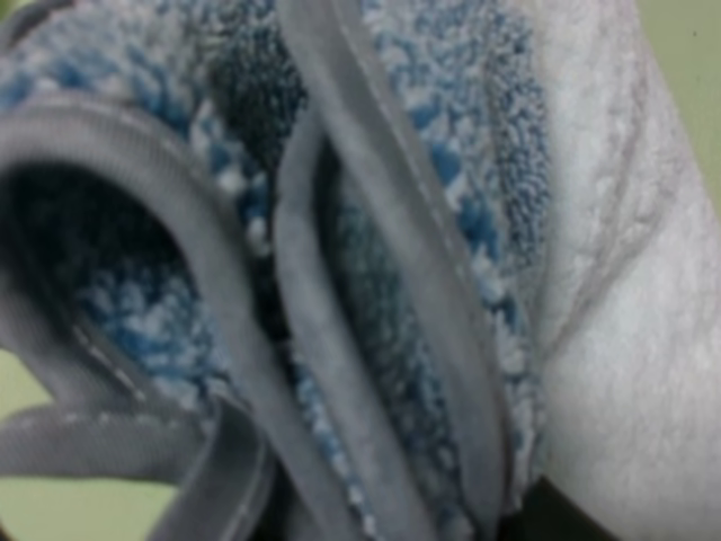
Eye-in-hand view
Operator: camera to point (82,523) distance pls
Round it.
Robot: 21 cm
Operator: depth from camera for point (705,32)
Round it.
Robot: 23 cm
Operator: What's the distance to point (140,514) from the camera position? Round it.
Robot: 21 cm
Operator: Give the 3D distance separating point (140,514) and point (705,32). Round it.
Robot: 24 cm
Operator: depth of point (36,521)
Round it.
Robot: 21 cm
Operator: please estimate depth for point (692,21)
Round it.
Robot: 24 cm
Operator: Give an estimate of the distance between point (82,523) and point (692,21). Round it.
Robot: 25 cm
